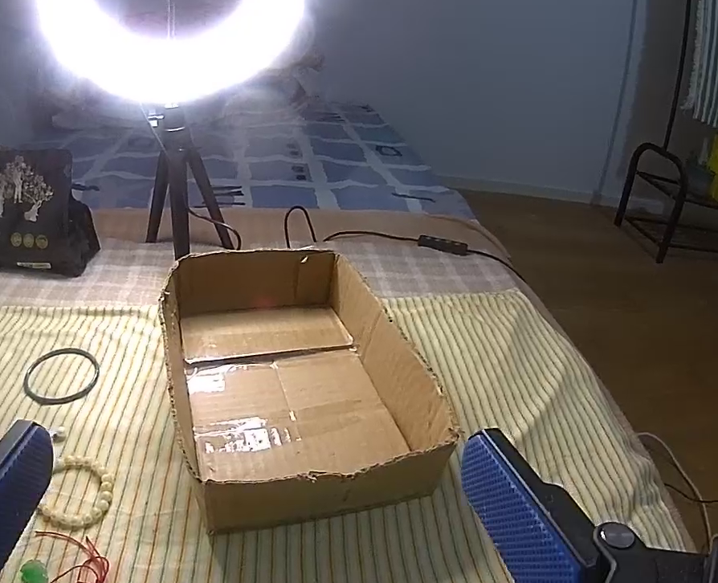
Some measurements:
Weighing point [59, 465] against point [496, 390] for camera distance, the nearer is point [59, 465].
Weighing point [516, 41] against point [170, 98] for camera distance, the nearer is point [170, 98].
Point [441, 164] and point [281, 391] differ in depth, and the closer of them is point [281, 391].
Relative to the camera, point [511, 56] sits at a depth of 1730 millimeters.
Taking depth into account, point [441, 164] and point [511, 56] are 535 millimeters apart.
